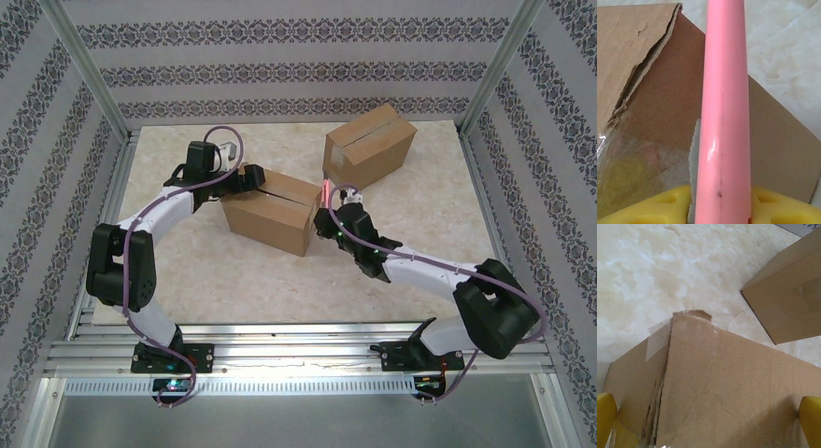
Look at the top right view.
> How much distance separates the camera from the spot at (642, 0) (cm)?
It's about 47.5 cm away.
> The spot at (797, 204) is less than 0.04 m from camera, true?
No.
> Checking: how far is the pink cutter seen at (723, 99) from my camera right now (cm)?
Estimated at 7.1 cm.
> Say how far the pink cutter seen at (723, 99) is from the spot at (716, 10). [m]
They're about 0.027 m apart.
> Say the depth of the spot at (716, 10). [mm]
The spot at (716, 10) sits about 78 mm away.
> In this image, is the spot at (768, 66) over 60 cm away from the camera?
No.
